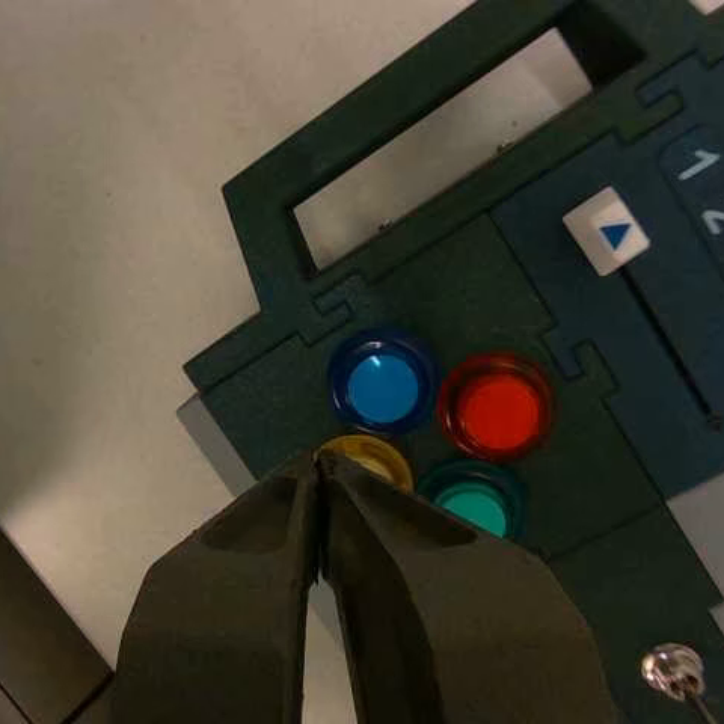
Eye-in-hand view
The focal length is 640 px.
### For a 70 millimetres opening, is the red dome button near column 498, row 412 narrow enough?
yep

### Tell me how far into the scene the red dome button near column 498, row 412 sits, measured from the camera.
~177 millimetres

